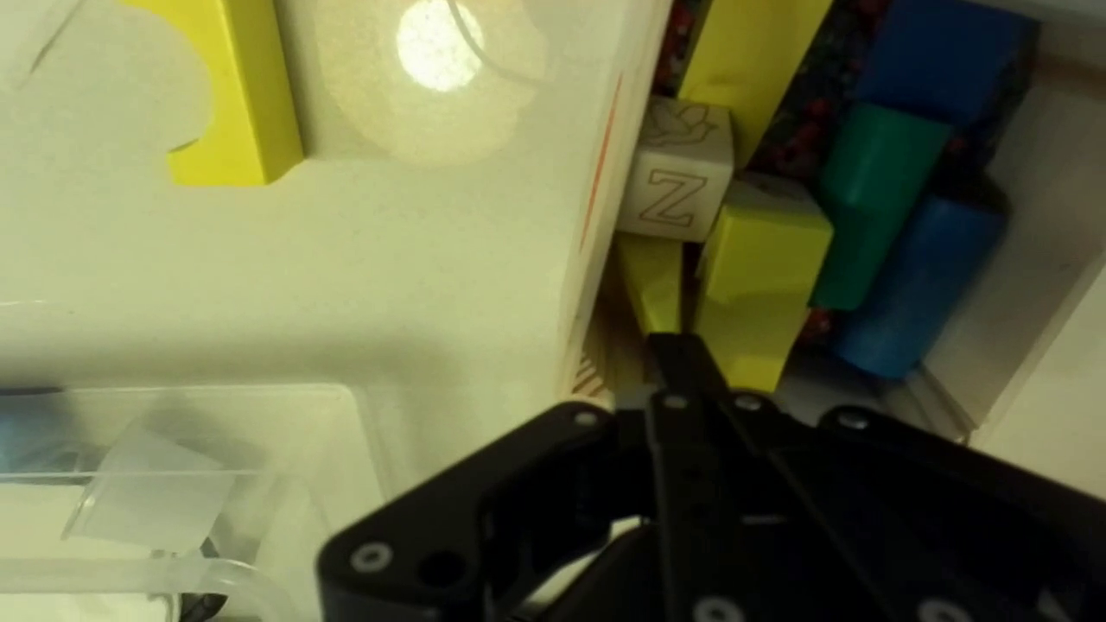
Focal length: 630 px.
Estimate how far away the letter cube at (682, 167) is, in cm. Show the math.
True size ≈ 4.0 cm
Opposite edges: (665, 238), (698, 104)
Size in the image = √((698 - 665)² + (238 - 104)²) = 138 px
Distance from the camera = focal length · true size / size in the image = 630 · 4.0 / 138 = 18.3 cm
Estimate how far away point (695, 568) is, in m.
0.07
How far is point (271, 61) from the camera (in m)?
0.19
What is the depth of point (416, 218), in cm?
22.8
